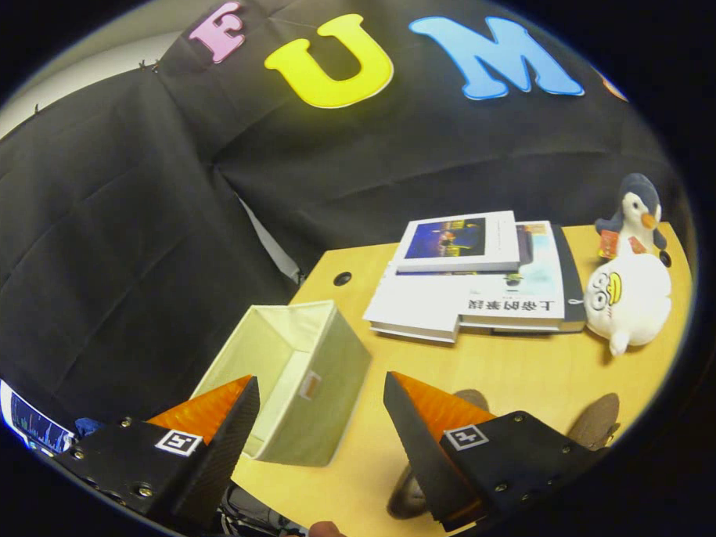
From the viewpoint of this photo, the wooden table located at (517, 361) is 321 mm away.
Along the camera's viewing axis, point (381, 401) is 370 mm out.
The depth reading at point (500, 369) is 325 mm.
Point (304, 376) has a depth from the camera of 274 mm.
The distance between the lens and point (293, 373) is 477 mm.
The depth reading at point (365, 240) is 860 mm.
